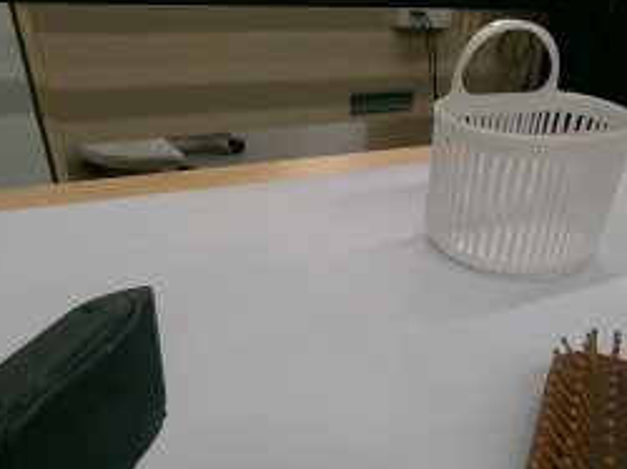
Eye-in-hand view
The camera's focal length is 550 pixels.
What would you say the width of the basket seen at (525, 186) is, in mm? Leave out the unit.
119

